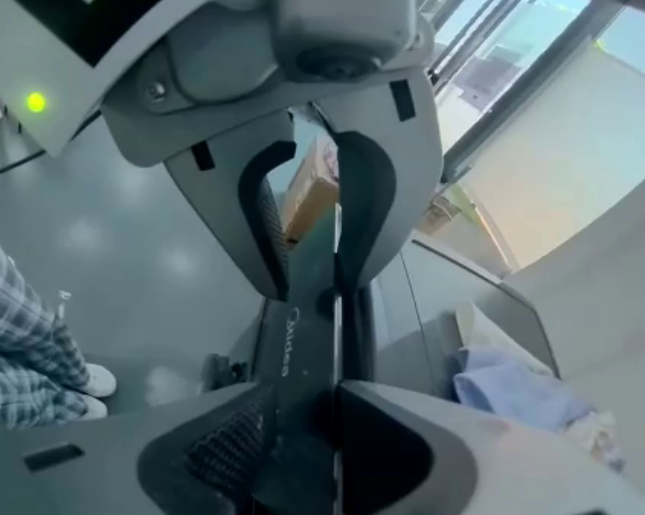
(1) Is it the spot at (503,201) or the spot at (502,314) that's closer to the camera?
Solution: The spot at (502,314).
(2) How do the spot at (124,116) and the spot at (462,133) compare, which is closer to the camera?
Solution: The spot at (124,116).
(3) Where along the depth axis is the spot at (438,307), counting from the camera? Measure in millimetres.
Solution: 166 millimeters.
